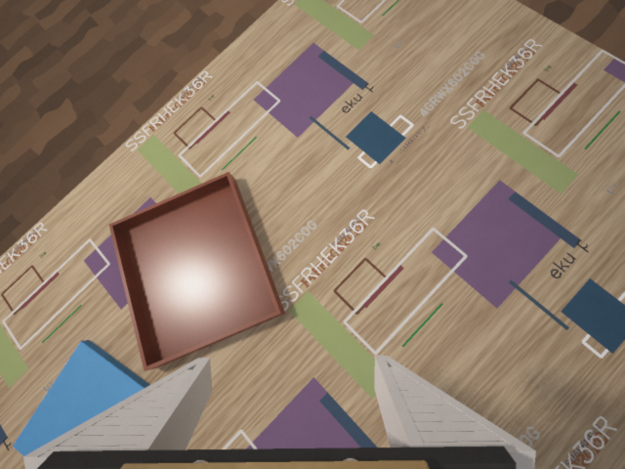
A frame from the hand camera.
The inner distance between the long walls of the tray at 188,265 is 0.117 m.
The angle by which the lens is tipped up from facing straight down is 16°.
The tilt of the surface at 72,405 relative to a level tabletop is 0°.
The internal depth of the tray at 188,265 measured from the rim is 0.015 m.
